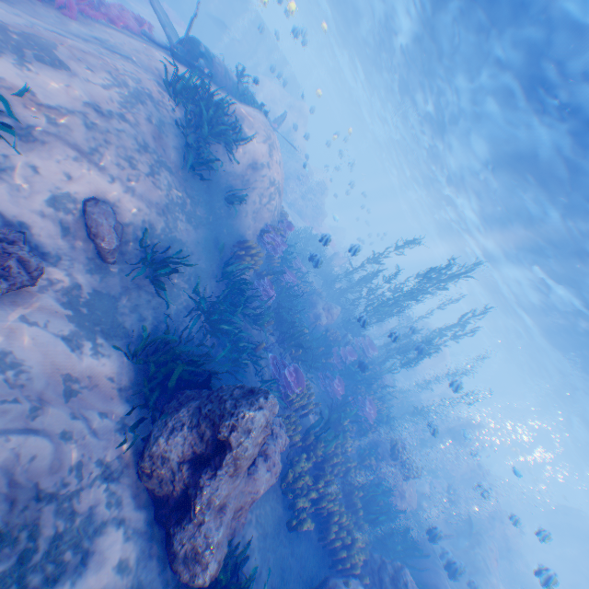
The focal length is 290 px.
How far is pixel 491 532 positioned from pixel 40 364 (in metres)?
27.3

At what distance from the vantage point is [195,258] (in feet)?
28.0

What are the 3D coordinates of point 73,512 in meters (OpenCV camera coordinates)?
(-2.69, 2.65, 3.58)

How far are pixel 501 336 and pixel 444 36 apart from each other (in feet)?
134

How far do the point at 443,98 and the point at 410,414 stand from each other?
766 inches

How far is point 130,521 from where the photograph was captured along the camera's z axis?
418 cm

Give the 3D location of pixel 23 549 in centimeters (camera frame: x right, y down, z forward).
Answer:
(-273, 258, 297)

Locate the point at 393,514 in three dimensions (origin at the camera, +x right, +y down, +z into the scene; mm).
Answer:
(3834, 8543, 11414)

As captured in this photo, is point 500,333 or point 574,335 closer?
point 574,335

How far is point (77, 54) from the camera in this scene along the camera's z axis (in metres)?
6.50

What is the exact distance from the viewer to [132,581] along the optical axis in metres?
3.83

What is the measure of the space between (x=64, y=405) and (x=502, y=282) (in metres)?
33.2

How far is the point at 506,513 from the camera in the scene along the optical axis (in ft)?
66.0

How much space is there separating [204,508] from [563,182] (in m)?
17.1

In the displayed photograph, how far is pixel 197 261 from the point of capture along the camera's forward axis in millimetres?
8578

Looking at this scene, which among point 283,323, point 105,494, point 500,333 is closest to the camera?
point 105,494

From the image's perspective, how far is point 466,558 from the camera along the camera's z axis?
44.1ft

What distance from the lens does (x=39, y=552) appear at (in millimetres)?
3084

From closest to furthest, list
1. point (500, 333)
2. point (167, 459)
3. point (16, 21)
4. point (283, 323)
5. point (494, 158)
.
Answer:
point (167, 459) → point (16, 21) → point (283, 323) → point (494, 158) → point (500, 333)

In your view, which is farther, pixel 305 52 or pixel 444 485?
pixel 305 52

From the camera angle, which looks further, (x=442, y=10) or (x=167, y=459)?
(x=442, y=10)

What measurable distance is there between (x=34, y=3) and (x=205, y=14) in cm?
2405

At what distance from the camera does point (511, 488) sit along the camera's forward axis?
97.7 ft
